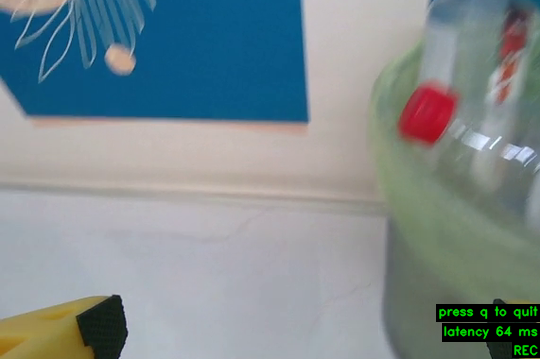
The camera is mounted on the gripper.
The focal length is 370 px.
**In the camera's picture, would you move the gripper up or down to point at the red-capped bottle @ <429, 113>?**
up

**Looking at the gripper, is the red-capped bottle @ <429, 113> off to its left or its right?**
right

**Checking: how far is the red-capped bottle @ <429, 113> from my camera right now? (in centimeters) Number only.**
19.7

